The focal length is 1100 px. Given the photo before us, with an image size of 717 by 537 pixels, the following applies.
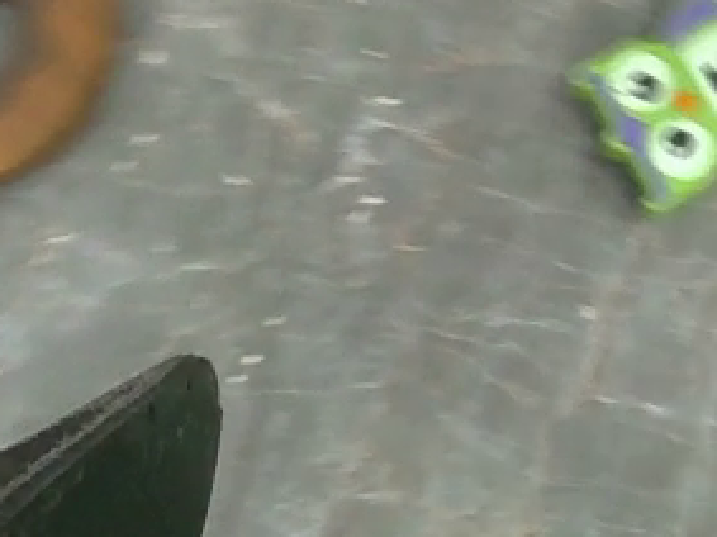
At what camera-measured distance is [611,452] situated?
32.1 cm

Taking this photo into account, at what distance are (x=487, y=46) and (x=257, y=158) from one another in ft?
0.261

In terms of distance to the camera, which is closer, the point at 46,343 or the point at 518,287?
the point at 518,287

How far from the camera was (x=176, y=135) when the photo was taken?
35.7cm

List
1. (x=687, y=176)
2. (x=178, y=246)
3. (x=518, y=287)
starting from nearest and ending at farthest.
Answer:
(x=687, y=176) → (x=518, y=287) → (x=178, y=246)

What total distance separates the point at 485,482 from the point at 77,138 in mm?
167

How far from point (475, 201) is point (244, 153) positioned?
74 mm

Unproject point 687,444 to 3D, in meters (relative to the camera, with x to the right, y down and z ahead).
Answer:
(0.098, 0.052, 0.317)

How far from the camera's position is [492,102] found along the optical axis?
0.337 meters

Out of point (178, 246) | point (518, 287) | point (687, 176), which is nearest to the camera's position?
point (687, 176)

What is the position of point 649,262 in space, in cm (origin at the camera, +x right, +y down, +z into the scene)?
(8.8, -0.2, 32.3)

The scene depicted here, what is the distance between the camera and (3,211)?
1.202 ft

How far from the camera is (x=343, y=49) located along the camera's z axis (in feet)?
1.141

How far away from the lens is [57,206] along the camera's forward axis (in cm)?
36.3

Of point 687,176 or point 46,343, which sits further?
point 46,343

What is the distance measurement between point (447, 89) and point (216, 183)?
0.077m

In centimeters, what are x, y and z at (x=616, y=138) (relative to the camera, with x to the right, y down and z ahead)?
(7.5, -3.8, 31.1)

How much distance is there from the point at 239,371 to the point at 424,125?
94mm

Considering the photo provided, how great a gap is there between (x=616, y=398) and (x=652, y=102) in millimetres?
89

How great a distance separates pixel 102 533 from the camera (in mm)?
115

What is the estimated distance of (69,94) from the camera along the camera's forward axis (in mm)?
337

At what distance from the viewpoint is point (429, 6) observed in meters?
0.343

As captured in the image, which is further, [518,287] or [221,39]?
[221,39]
